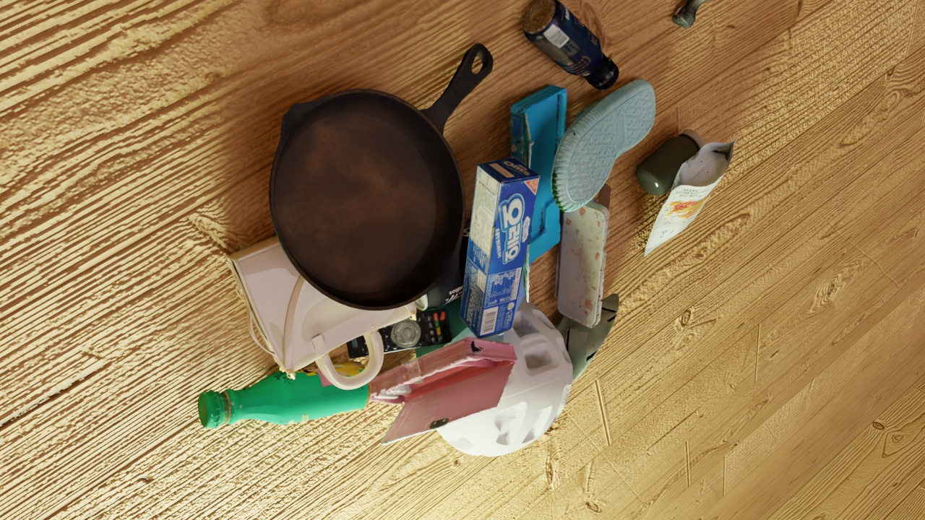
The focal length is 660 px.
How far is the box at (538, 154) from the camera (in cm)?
88.3
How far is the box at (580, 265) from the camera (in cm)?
103.4
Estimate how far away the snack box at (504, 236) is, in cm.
80.8
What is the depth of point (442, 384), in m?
0.840
